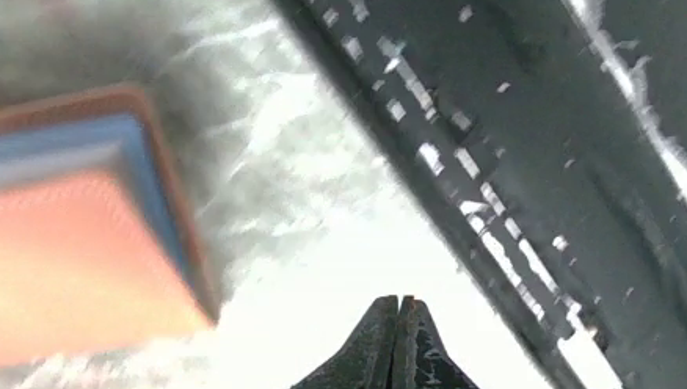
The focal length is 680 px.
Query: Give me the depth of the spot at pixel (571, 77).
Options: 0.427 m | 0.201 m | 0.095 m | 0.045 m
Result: 0.201 m
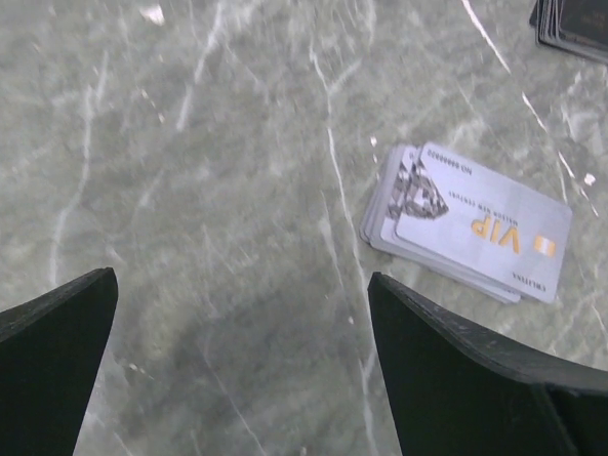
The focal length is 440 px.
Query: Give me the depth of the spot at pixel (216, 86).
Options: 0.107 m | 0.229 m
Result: 0.229 m
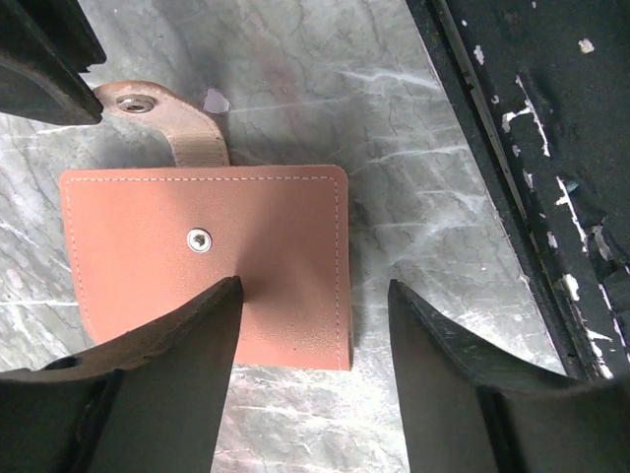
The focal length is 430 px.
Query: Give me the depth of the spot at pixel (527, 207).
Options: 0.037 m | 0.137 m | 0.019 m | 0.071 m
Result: 0.137 m
